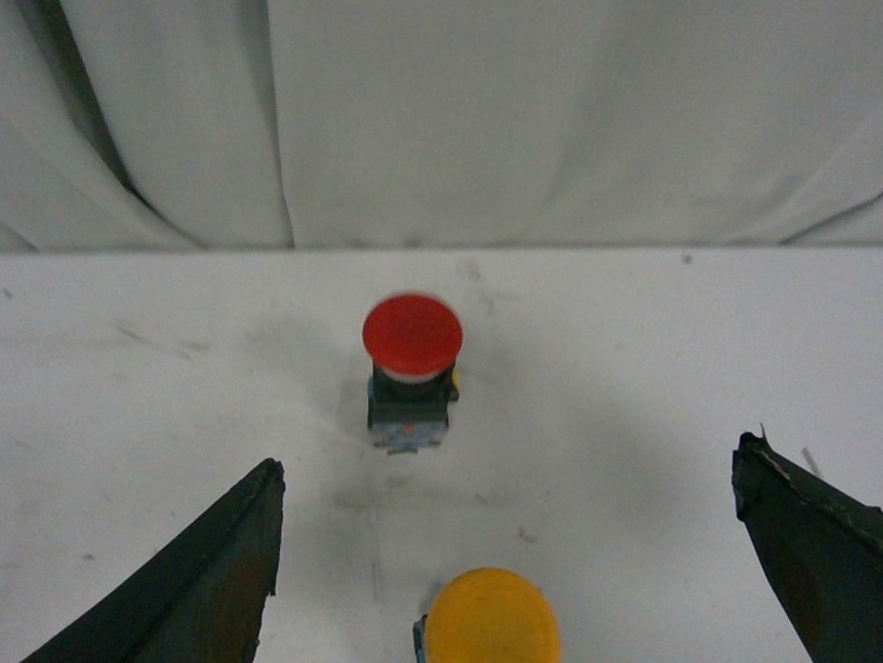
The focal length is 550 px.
Where is the yellow button near (489,618) vertically relative to where my hand is pointing, in the wrist camera image, in inches? Round it. Answer in JSON. Use signs: + is up. Answer: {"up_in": -3}
Is the red-capped button near (411,332) positioned to the left or right of the gripper in this frame? Answer in JSON. Answer: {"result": "left"}
How far must the end effector move forward until its tips are level with the red-capped button near (411,332), in inches? Round it. Answer in JSON. Answer: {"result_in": 4}
Distance of the yellow button near (489,618) from the lens, in inches? Round it. Answer in JSON. Answer: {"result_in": 6}
